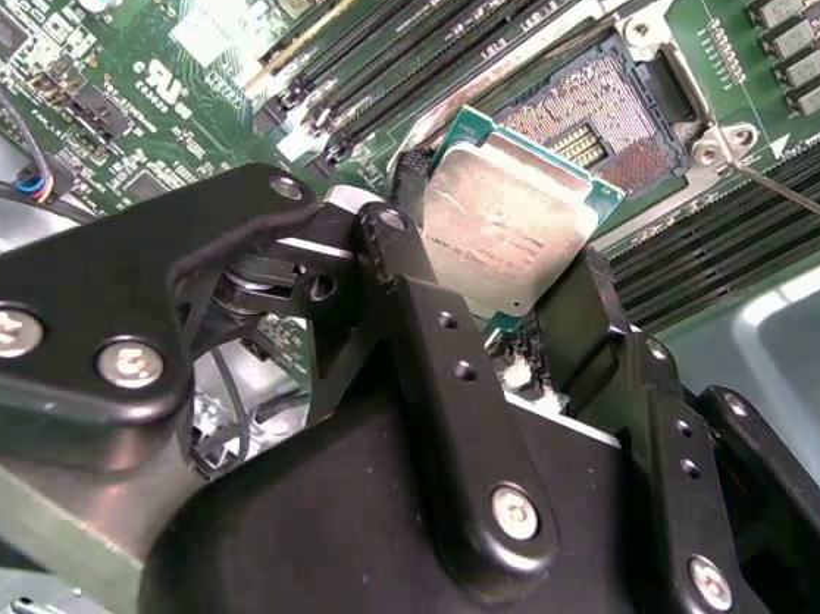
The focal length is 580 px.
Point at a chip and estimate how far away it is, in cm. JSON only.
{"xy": [509, 218], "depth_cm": 14.2}
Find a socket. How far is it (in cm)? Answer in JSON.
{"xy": [612, 107], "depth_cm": 17.6}
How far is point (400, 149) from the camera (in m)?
0.186
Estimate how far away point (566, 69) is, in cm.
17.0
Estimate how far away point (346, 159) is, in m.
0.180
